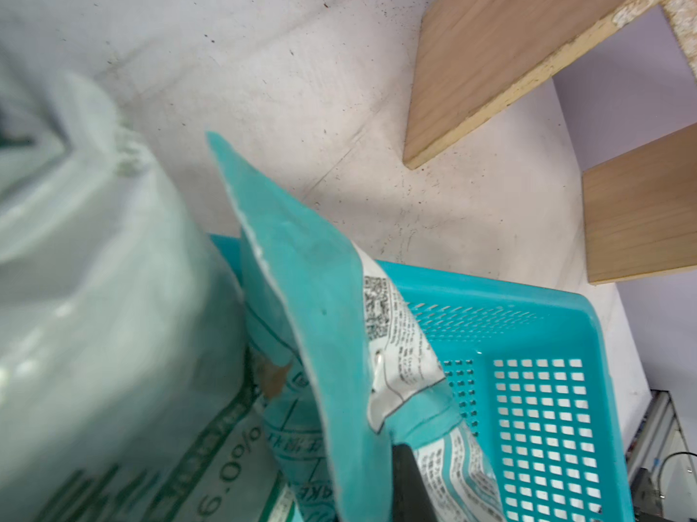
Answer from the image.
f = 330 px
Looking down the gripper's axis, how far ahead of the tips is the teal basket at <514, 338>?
Close to 18.2 cm.
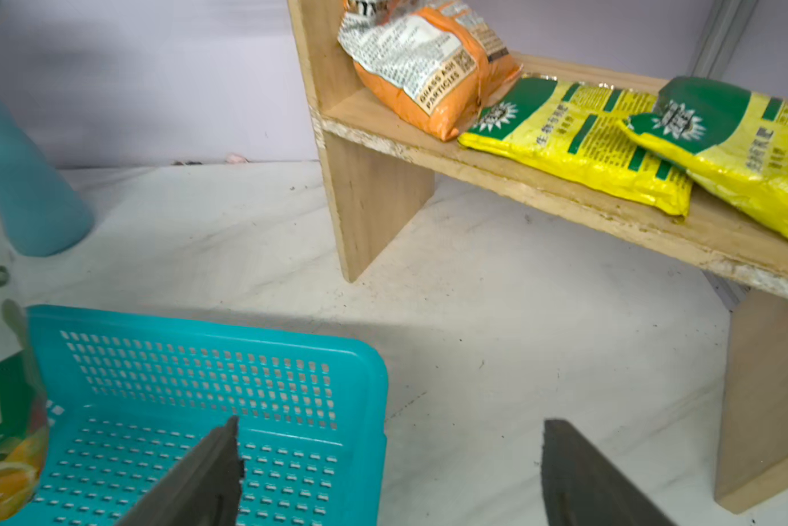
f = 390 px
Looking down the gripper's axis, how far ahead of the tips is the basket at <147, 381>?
Close to 19.5 cm.
